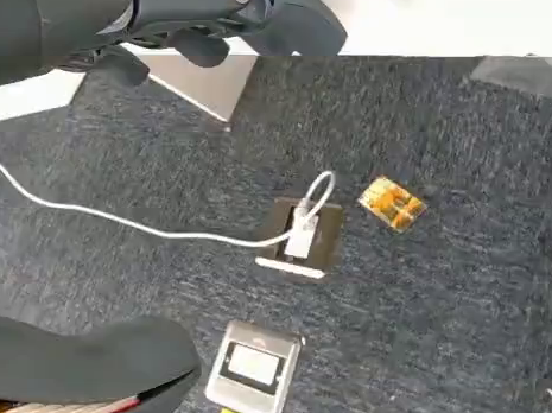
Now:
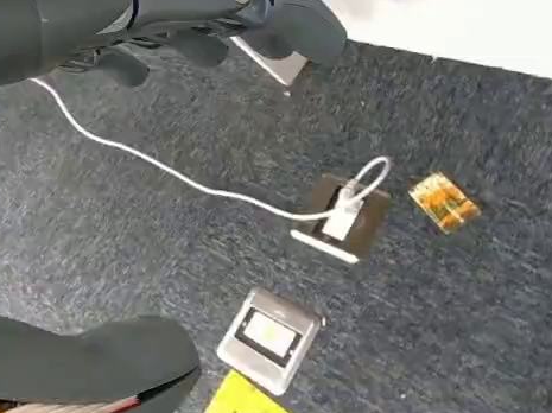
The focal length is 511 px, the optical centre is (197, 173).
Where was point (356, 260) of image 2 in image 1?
[322, 274]
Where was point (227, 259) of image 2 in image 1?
[199, 299]
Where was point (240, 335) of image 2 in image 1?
[225, 371]
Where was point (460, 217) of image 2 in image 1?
[409, 215]
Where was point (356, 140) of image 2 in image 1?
[300, 161]
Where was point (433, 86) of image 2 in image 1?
[361, 97]
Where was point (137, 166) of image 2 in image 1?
[95, 225]
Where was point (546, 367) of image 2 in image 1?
[516, 339]
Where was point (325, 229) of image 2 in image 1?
[288, 250]
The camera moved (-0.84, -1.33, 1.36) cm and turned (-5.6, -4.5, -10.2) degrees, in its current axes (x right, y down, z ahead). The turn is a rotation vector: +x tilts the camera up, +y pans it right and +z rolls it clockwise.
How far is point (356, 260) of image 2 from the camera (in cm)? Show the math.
Match in image 1: (322, 274)
Lens distortion: small
Corrected for the turn = (322, 274) rotated by (5.6, 4.5, 10.2) degrees = (347, 249)
Shift in y = 249 - 260 = -11 px
Pixels from centre = 249 - 173 = 76 px
Depth = (focal length × move down - pixels from centre × move ahead) / shift = (511 × (-1.33) - 76 × 1.36) / (-11) = (-679.63 - 103.36) / (-11) = -782.99 / (-11) = 71.2 cm
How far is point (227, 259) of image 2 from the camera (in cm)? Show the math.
Match in image 1: (199, 299)
Lens distortion: small
Corrected for the turn = (199, 299) rotated by (5.6, 4.5, 10.2) degrees = (221, 249)
Shift in y = 249 - 259 = -10 px
Pixels from centre = 249 - 173 = 76 px
Depth = (focal length × move down - pixels from centre × move ahead) / shift = (511 × (-1.33) - 76 × 1.36) / (-10) = (-679.63 - 103.36) / (-10) = -782.99 / (-10) = 78.3 cm
